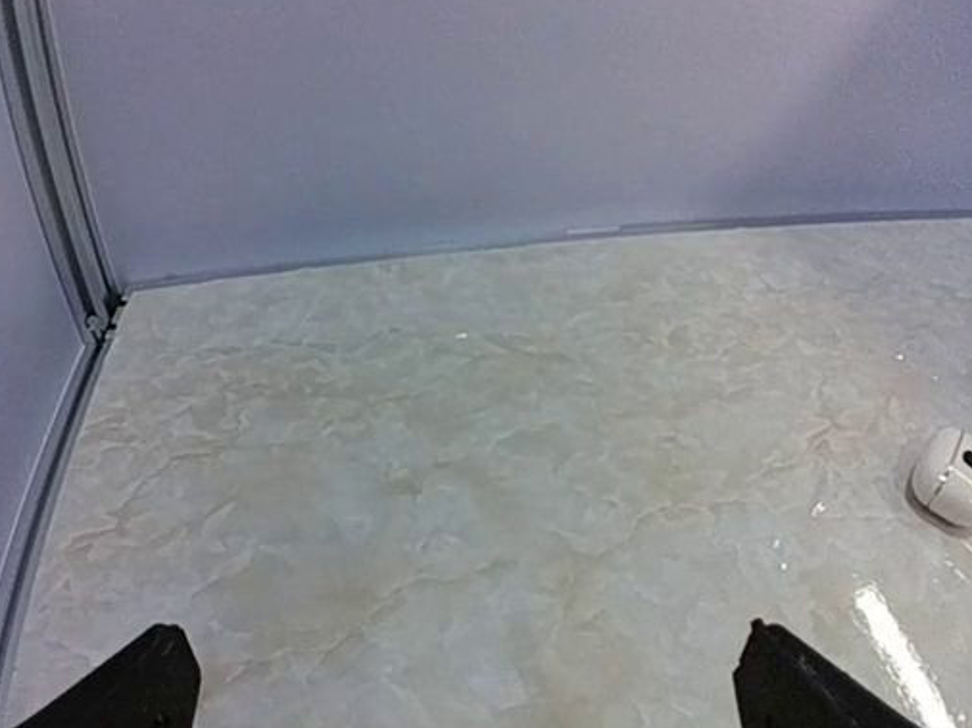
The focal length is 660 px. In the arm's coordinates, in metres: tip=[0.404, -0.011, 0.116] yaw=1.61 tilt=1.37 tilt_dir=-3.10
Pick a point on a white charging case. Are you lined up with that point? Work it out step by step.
White charging case: at (957, 475)
Spot straight below the gripper: below the picture
Offset right in the picture ~ 0.223 m
Offset up in the picture ~ 0.109 m
Picture right, in the arm's axes = (cos(yaw), sin(yaw)) = (cos(1.61), sin(1.61)) = (-0.039, 0.999)
Picture up, in the arm's axes = (-sin(yaw), cos(yaw)) = (-0.999, -0.039)
Move = offset right * picture right + offset up * picture up = 0.223 * (-0.039, 0.999) + 0.109 * (-0.999, -0.039) = (-0.118, 0.219) m
Target = tip + move = (0.404, -0.011) + (-0.118, 0.219) = (0.286, 0.208) m
Distance to move = sqrt((-0.118)**2 + 0.219**2) = 0.249 m
Lined up (within 0.02 m)? 0.249 >= 0.02, so no
